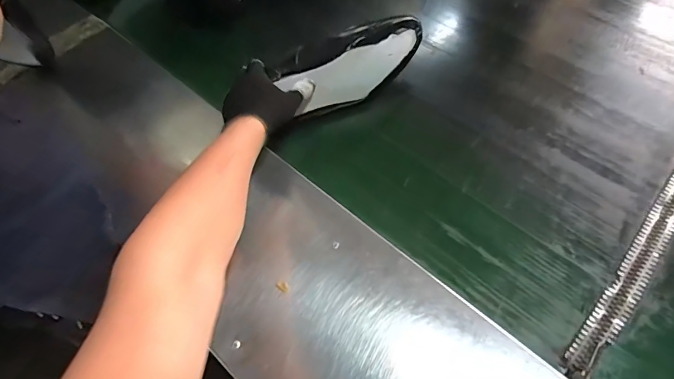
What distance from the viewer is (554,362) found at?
416 mm

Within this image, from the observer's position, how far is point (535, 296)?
460 mm

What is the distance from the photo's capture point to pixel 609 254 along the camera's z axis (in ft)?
1.559

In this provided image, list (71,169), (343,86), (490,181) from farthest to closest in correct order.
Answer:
(343,86) > (490,181) > (71,169)

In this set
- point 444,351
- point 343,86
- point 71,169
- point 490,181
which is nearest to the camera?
point 444,351

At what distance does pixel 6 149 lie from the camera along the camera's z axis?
401 millimetres

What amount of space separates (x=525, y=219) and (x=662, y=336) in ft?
0.613

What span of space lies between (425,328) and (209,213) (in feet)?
0.829

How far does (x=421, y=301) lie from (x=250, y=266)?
199 millimetres

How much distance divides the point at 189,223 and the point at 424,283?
0.858ft

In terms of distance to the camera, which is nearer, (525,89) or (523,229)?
(523,229)

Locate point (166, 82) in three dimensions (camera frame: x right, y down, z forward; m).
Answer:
(-0.284, -0.179, 0.694)

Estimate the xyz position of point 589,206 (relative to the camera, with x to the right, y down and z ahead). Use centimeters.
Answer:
(32.6, 2.2, 50.6)

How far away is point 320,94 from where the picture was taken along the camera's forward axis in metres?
0.602

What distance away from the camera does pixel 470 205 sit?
0.527m

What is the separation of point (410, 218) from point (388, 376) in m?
0.192

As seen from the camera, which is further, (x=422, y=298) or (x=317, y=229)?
(x=317, y=229)

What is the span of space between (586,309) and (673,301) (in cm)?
9.9

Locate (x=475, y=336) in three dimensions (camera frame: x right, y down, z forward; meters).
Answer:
(0.147, 0.155, 0.421)

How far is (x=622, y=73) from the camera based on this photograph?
2.064 feet

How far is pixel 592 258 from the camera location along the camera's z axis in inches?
18.68

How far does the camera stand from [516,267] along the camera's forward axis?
1.572 feet

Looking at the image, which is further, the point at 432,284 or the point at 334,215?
the point at 334,215
